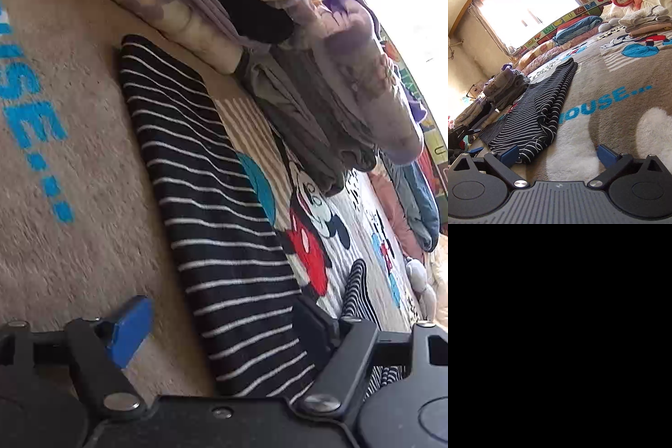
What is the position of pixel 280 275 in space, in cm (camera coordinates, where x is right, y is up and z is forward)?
(4.1, -3.8, 24.7)

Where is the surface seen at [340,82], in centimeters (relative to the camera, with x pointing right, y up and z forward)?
(14.2, 17.3, 37.2)

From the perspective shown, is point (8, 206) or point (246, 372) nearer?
point (8, 206)

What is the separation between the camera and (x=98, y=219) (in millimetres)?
146

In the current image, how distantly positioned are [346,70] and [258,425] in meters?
0.37

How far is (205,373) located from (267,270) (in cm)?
9.6

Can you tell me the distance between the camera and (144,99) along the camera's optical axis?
202 mm

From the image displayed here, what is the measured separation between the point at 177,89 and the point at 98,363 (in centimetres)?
21.8

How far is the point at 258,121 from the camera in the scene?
1.287ft

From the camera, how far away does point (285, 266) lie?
0.26 metres

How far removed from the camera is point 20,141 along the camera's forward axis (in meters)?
0.12

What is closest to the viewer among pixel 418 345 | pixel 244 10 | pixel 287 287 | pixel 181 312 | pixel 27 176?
pixel 418 345

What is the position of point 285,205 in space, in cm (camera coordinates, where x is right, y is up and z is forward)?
(6.3, 2.0, 34.2)

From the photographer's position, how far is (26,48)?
0.460 feet

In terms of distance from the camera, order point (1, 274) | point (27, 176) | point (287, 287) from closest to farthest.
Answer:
point (1, 274) < point (27, 176) < point (287, 287)

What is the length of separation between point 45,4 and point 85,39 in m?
0.04

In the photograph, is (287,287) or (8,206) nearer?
(8,206)

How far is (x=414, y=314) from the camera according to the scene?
2.813 ft

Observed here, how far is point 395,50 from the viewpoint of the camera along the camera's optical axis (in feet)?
4.38

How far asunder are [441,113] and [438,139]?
0.20 m

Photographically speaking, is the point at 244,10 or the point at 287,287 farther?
the point at 244,10

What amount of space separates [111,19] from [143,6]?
1.82 inches

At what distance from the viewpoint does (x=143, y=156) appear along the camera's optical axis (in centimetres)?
18.9
